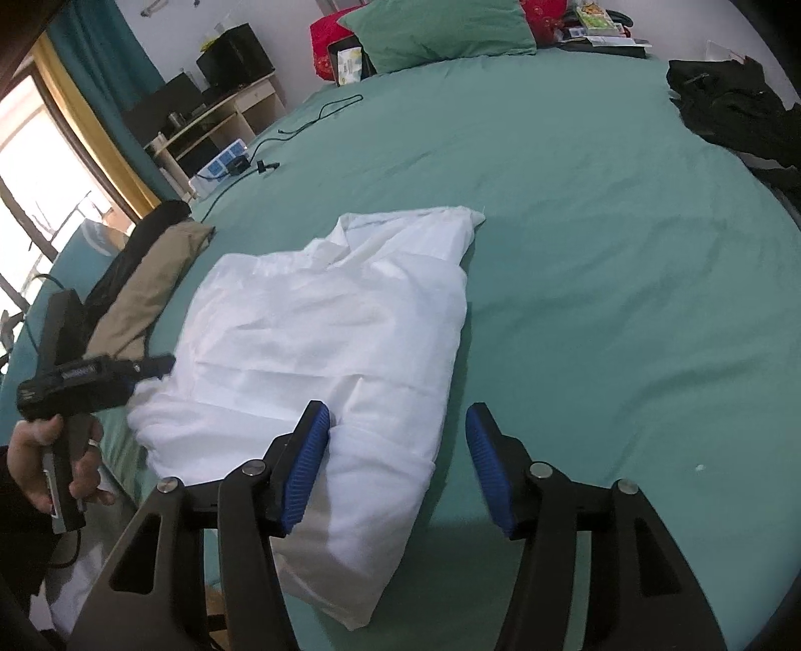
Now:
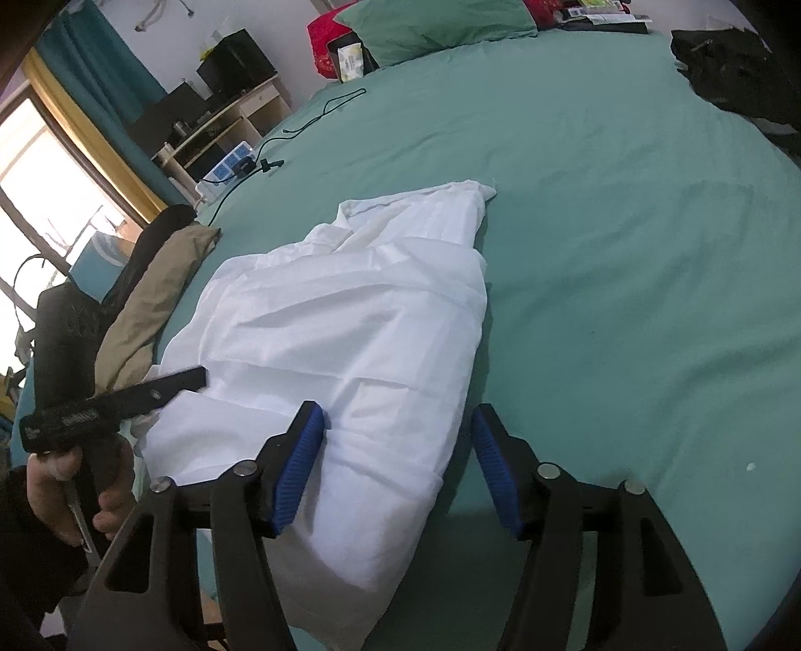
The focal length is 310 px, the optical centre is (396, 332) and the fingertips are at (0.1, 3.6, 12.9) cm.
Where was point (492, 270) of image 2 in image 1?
[475, 288]
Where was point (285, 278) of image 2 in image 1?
[283, 286]
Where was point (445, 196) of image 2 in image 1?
[438, 220]
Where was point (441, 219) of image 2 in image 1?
[432, 240]
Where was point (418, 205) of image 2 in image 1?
[412, 227]
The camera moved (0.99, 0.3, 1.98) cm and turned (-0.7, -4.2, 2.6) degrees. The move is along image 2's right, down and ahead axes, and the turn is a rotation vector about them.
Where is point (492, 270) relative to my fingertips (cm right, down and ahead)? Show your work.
In image 1: (475, 288)
Lens distortion: too large to triangulate
Estimated depth ≈ 15.1 cm
Right of the camera ≈ 5.0 cm
Down from the camera ≈ -3.2 cm
Offset = (right, down, depth) - fingertips = (5.0, -3.2, 15.1) - (0.1, 3.6, 12.9) = (4.9, -6.8, 2.2) cm
Would closing now pinch that exact spot? no
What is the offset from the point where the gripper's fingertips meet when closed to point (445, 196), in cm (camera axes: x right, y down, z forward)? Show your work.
In image 1: (438, 220)
Lens distortion: too large to triangulate
Estimated depth ≈ 17.7 cm
Right of the camera ≈ 3.1 cm
Down from the camera ≈ -8.4 cm
Offset = (right, down, depth) - fingertips = (3.1, -8.4, 17.7) - (0.1, 3.6, 12.9) = (3.0, -12.0, 4.8) cm
Would closing now pinch that exact spot? no
